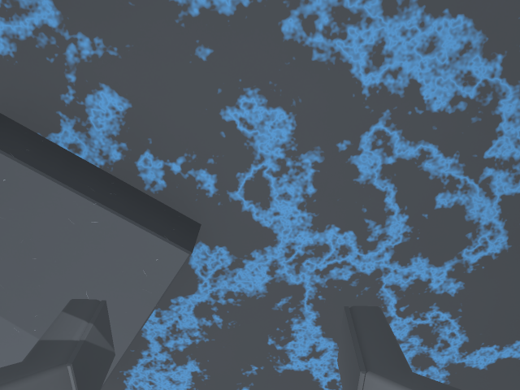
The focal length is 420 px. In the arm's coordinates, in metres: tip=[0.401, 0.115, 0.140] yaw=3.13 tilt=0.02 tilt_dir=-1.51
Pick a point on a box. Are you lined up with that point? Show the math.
Box: at (78, 243)
Where the gripper would land: (240, 219)
Error right in the picture ≈ -0.062 m
Error up in the picture ≈ 0.000 m
Picture right, in the arm's axes = (cos(yaw), sin(yaw)) = (cos(3.13), sin(3.13)) = (-1.000, 0.012)
Picture up, in the arm's axes = (-sin(yaw), cos(yaw)) = (-0.012, -1.000)
Move = error right × picture right + error up × picture up = -0.062 × (-1.000, 0.012) + 0.000 × (-0.012, -1.000) = (0.062, -0.001) m
Target = tip + move = (0.401, 0.115) + (0.062, -0.001) = (0.463, 0.114) m
Distance to move = √(0.062² + (-0.001)²) = 0.062 m
Lined up (within 0.02 m)? 0.062 ≥ 0.02, so no
